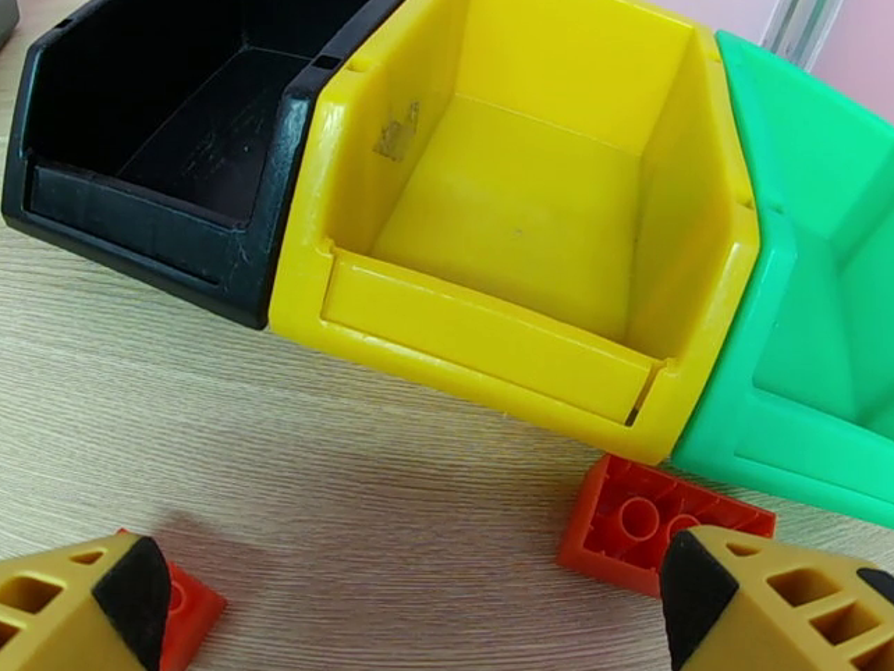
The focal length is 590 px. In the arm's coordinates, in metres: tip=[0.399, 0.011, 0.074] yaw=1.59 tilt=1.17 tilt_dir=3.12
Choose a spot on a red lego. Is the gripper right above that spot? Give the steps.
Red lego: at (630, 506)
Going straight down, the gripper lands at: (388, 620)
Gap right in the image ≈ 0.065 m
Gap up in the image ≈ 0.026 m
Image right, in the arm's axes = (cos(yaw), sin(yaw)) = (cos(1.59), sin(1.59)) = (-0.019, 1.000)
Image up, in the arm's axes = (-sin(yaw), cos(yaw)) = (-1.000, -0.019)
Move = gap right × image right + gap up × image up = 0.065 × (-0.019, 1.000) + 0.026 × (-1.000, -0.019) = (-0.027, 0.065) m
Target = tip + move = (0.399, 0.011) + (-0.027, 0.065) = (0.372, 0.076) m
Length of the move = √((-0.027)² + 0.065²) = 0.070 m
Lined up (within 0.02 m)? 0.070 ≥ 0.02, so no
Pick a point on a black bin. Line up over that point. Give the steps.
Black bin: at (162, 119)
Going straight down, the gripper lands at: (388, 620)
Gap right in the image ≈ -0.111 m
Gap up in the image ≈ 0.198 m
Image right, in the arm's axes = (cos(yaw), sin(yaw)) = (cos(1.59), sin(1.59)) = (-0.019, 1.000)
Image up, in the arm's axes = (-sin(yaw), cos(yaw)) = (-1.000, -0.019)
Move = gap right × image right + gap up × image up = -0.111 × (-0.019, 1.000) + 0.198 × (-1.000, -0.019) = (-0.196, -0.115) m
Target = tip + move = (0.399, 0.011) + (-0.196, -0.115) = (0.203, -0.104) m
Length of the move = √((-0.196)² + (-0.115)²) = 0.227 m
Lined up before the move (within 0.02 m)? 0.227 ≥ 0.02, so no
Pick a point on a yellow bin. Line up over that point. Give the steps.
Yellow bin: at (521, 233)
Going straight down, the gripper lands at: (388, 620)
Gap right in the image ≈ 0.050 m
Gap up in the image ≈ 0.142 m
Image right, in the arm's axes = (cos(yaw), sin(yaw)) = (cos(1.59), sin(1.59)) = (-0.019, 1.000)
Image up, in the arm's axes = (-sin(yaw), cos(yaw)) = (-1.000, -0.019)
Move = gap right × image right + gap up × image up = 0.050 × (-0.019, 1.000) + 0.142 × (-1.000, -0.019) = (-0.143, 0.047) m
Target = tip + move = (0.399, 0.011) + (-0.143, 0.047) = (0.256, 0.058) m
Length of the move = √((-0.143)² + 0.047²) = 0.151 m
Lined up before the move (within 0.02 m)? 0.151 ≥ 0.02, so no
